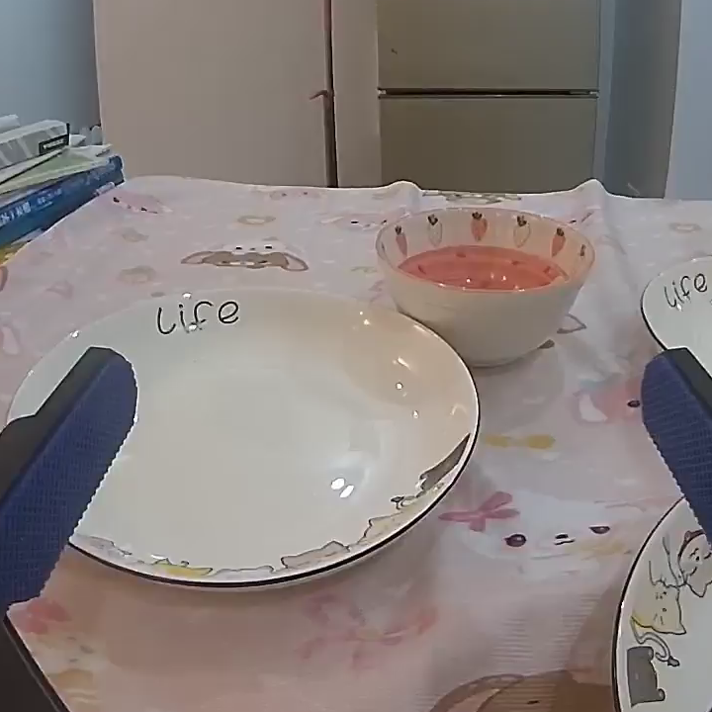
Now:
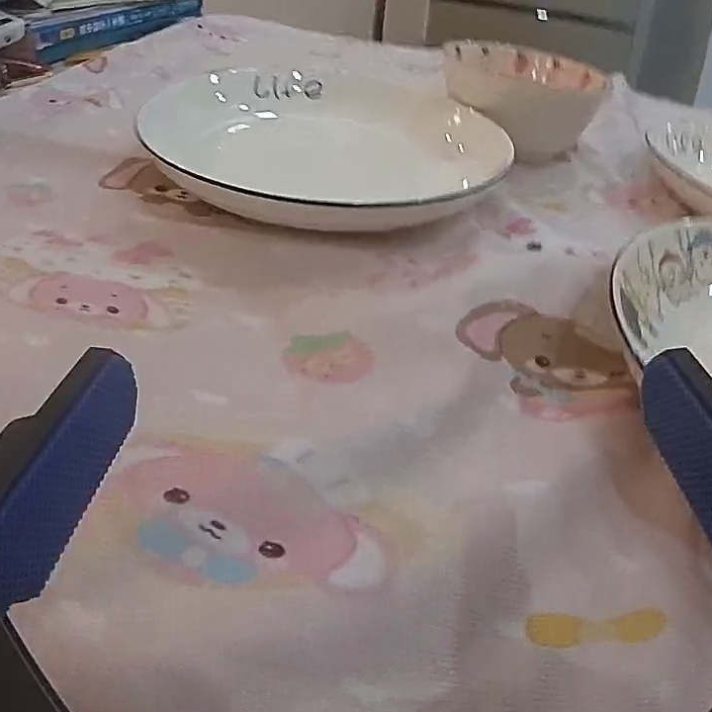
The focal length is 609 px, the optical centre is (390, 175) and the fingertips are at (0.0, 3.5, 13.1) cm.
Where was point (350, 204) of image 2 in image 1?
[271, 576]
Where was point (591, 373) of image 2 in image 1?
out of view
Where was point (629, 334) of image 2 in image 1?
out of view
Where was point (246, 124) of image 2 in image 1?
[149, 383]
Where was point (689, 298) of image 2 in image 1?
out of view
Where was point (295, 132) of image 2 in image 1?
[209, 384]
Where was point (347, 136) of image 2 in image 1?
[272, 383]
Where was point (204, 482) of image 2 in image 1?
out of view
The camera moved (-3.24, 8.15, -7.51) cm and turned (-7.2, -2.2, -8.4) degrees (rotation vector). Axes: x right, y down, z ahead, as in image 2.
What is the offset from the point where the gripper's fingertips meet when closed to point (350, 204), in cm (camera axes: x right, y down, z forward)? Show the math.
Same point in image 1: (271, 576)
Lens distortion: too large to triangulate
Depth ≈ 24.0 cm
Right of the camera = (x - centre x) · depth / focal length = (350 - 390) · 24.0 / 609 = -1.6 cm
Down from the camera = (y - centre y) · depth / focal length = (204 - 175) · 24.0 / 609 = 1.1 cm
From the fingertips = (right, down, depth) - fingertips = (-1.6, 1.1, 24.0) - (0.0, 3.5, 13.1) = (-1.6, -2.4, 10.9) cm
Between the fingers? no
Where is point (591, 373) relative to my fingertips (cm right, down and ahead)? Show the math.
Same point in image 1: out of view, so can't triangulate
Depth ≈ 20.5 cm
Right of the camera ≈ 7.3 cm
Down from the camera ≈ 7.2 cm
From the fingertips = (right, down, depth) - fingertips = (7.3, 7.2, 20.5) - (0.0, 3.5, 13.1) = (7.3, 3.7, 7.4) cm
Between the fingers? no
